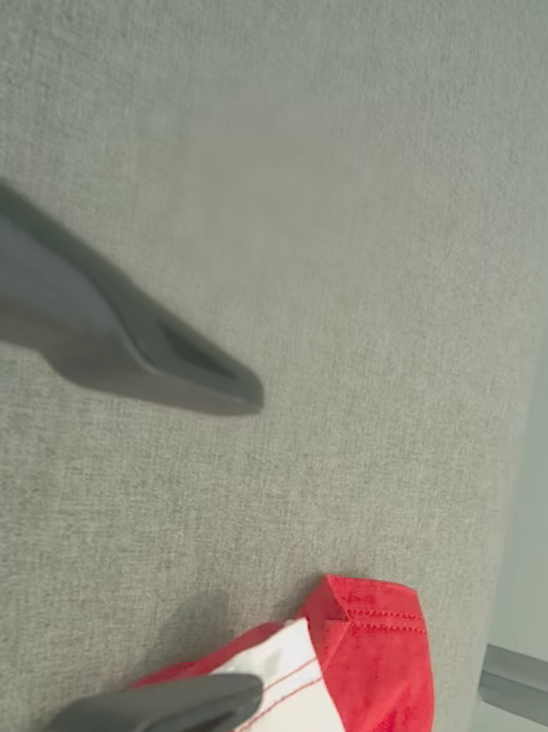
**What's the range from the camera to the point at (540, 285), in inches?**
14.9 inches

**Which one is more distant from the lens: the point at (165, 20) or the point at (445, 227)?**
The point at (445, 227)

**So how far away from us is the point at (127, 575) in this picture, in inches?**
6.6 inches

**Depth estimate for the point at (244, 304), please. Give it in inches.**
7.8 inches

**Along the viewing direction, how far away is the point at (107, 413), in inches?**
6.6 inches

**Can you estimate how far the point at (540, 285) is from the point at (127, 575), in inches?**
11.8 inches

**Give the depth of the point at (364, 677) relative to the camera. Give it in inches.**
8.0 inches

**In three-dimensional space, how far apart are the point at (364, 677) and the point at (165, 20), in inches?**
7.8 inches

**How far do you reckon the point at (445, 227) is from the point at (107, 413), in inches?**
6.9 inches

